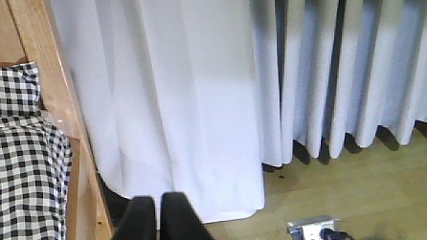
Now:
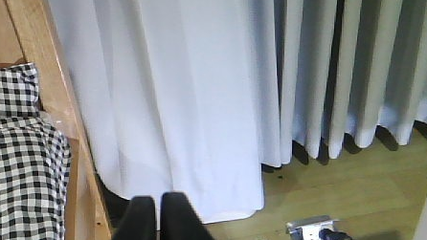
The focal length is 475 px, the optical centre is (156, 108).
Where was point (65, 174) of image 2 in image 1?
[66, 173]
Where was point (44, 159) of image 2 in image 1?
[45, 158]
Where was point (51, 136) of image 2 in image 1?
[52, 135]
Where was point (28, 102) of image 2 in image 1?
[29, 102]
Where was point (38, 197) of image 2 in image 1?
[40, 196]
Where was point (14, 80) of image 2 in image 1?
[16, 80]
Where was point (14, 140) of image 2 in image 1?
[16, 139]
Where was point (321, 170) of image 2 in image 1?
[321, 170]
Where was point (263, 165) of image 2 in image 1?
[264, 165]
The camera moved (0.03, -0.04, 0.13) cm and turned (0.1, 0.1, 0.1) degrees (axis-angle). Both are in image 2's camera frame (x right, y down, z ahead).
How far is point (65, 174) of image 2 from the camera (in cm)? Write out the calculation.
In image 1: (66, 173)
Lens distortion: small
Without the rotation = (66, 173) rotated by (-0.1, -0.1, -0.1) degrees = (65, 174)
Parallax in x = 65 - 65 = 0 px, too small to triangulate
Depth by eye ≈ 88.1 cm
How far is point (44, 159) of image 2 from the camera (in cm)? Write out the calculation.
In image 1: (45, 158)
Lens distortion: small
Without the rotation = (45, 158) rotated by (-0.1, -0.1, -0.1) degrees = (44, 159)
Parallax in x = 44 - 44 = 0 px, too small to triangulate
Depth by eye ≈ 78.7 cm
